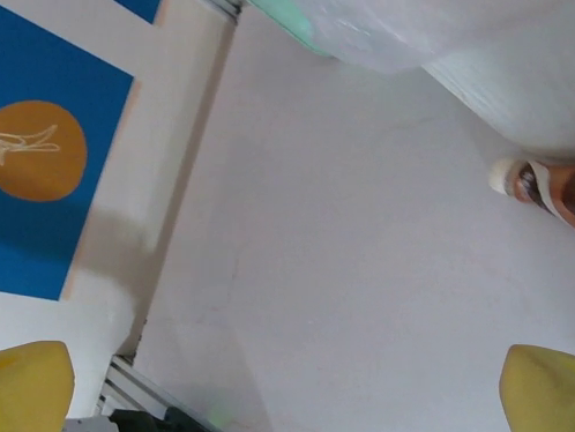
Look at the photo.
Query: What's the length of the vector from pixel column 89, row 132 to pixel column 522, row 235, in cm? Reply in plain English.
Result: About 67.5 centimetres.
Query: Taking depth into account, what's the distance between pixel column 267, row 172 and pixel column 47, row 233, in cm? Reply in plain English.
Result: It comes to 37.6 centimetres.
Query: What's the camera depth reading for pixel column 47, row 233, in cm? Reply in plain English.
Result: Estimated at 73.1 centimetres.
